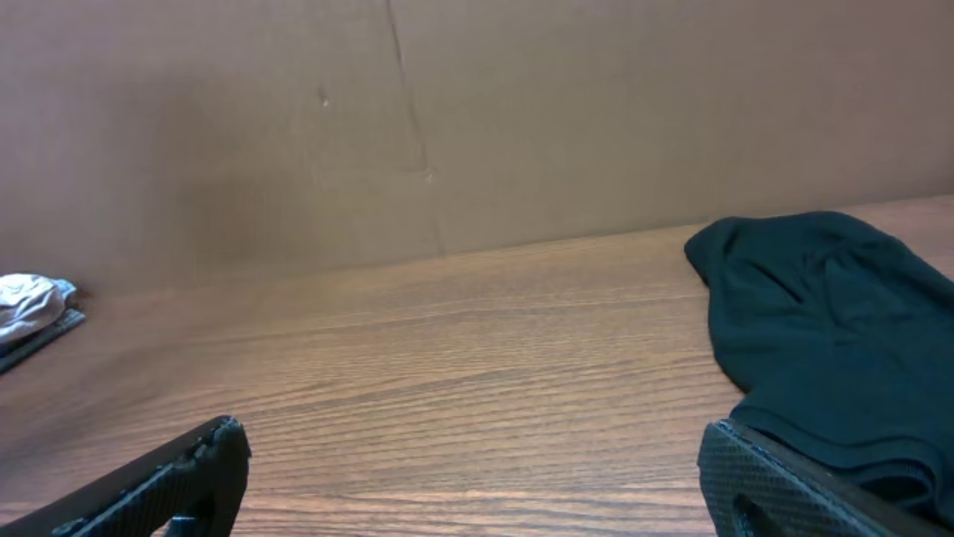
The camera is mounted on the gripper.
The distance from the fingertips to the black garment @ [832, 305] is 41 cm.
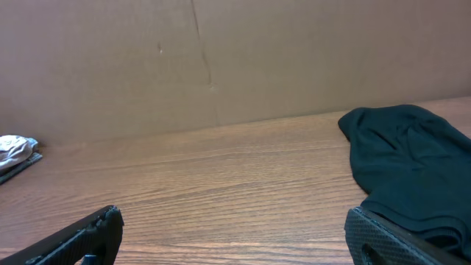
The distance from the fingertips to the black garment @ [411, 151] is 41 cm.
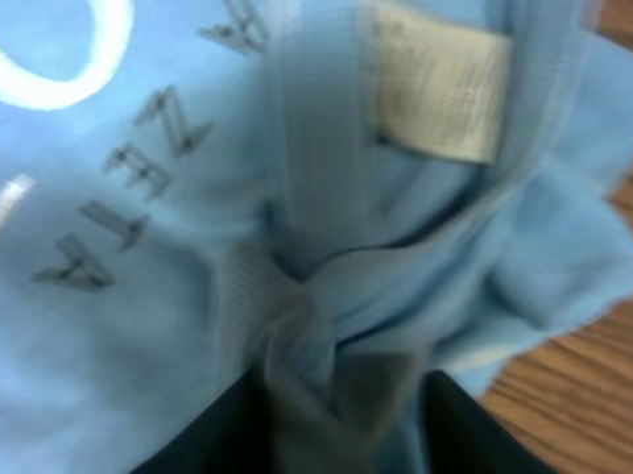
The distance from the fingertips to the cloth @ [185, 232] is 7 cm.
